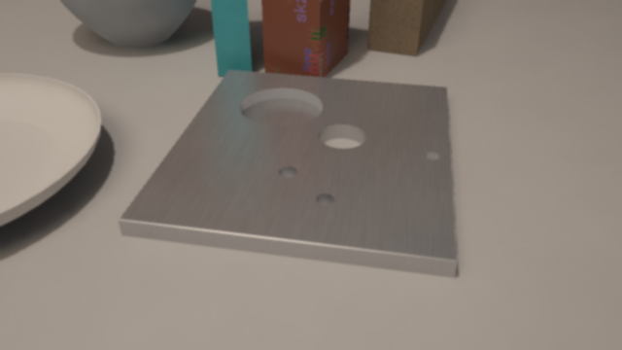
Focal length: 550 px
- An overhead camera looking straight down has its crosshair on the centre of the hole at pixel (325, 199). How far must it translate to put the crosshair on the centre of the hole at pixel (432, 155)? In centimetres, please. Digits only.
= 5.8
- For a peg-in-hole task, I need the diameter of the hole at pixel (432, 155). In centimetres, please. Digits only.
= 0.7
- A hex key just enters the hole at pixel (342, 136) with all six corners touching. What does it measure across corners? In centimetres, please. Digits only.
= 2.2
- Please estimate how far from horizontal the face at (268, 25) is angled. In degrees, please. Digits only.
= 90
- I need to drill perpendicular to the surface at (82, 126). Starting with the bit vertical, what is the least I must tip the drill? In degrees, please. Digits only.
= 33
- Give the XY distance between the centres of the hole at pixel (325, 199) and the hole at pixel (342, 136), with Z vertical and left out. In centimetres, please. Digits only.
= 5.1
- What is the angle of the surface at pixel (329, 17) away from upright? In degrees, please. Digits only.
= 0
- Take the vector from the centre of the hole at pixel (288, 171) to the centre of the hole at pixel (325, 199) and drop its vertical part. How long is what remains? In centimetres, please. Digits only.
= 2.5
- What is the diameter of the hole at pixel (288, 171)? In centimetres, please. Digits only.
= 0.8
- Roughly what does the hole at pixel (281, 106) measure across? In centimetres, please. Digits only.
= 4.3
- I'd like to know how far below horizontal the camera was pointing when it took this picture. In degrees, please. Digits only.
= 34
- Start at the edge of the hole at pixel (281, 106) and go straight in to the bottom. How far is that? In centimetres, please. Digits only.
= 0.6
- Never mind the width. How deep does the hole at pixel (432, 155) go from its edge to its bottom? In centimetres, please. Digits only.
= 0.3
